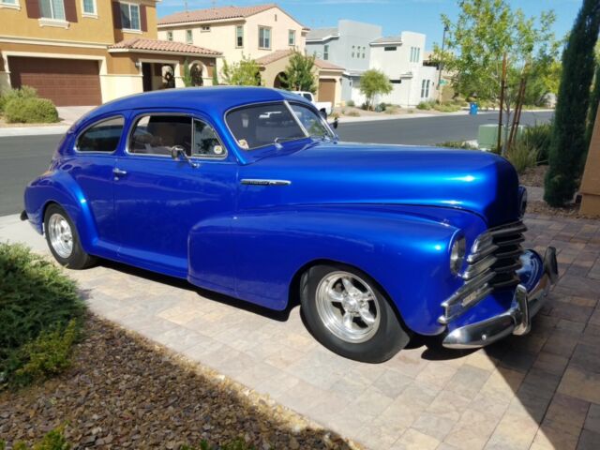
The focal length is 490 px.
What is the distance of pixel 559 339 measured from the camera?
12.4 feet

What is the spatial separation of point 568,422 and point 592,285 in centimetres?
236

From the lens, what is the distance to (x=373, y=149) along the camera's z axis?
4039 millimetres

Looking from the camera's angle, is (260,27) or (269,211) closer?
(269,211)

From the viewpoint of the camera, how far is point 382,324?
3.30 meters

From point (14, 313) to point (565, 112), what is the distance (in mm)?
7845

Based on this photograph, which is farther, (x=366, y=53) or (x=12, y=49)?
(x=366, y=53)

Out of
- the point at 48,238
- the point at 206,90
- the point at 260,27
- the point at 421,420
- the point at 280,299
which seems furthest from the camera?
the point at 260,27

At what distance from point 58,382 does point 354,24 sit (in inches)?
2129

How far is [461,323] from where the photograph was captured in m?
3.14

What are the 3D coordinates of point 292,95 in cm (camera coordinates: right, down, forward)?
(-8, -132, 494)

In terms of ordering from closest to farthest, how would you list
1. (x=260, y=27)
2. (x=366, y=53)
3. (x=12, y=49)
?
1. (x=12, y=49)
2. (x=260, y=27)
3. (x=366, y=53)

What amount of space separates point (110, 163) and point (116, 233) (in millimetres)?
701

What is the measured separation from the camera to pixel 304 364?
137 inches

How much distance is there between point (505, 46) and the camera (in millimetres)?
13102

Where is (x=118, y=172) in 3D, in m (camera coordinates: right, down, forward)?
(-1.74, -0.50, 4.66)

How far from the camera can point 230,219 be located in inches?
153

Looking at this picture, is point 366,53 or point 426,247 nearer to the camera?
point 426,247

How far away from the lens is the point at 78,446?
2.67 m

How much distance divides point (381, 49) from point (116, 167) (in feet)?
180

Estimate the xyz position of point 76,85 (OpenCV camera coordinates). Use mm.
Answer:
(-13100, -8157, 28516)

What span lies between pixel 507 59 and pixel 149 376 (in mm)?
13351

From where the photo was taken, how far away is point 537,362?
346 cm
